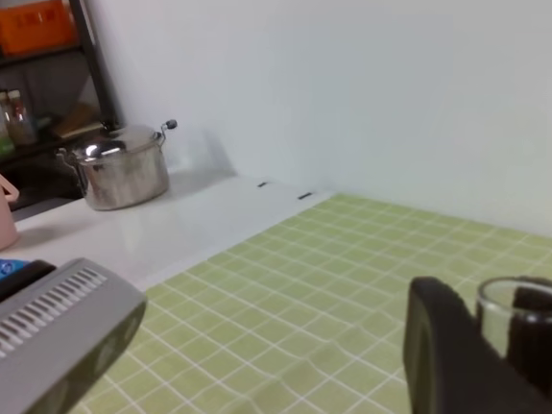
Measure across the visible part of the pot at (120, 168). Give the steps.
Actual span ≈ 18.1 cm
Edge pixels: (115, 130), (134, 205)
Span in the image = sqrt((134 - 115)^2 + (205 - 130)^2) = 77 px
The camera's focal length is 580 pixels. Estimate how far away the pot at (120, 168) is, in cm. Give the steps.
Distance from the camera = focal length * actual span / span in the image = 580 * 18.1 / 77 = 136.3 cm
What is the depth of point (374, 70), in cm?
92.3
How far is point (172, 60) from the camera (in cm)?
142.5
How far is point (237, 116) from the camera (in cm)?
128.0
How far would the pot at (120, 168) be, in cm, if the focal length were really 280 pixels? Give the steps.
Distance from the camera = focal length * actual span / span in the image = 280 * 18.1 / 77 = 65.8 cm
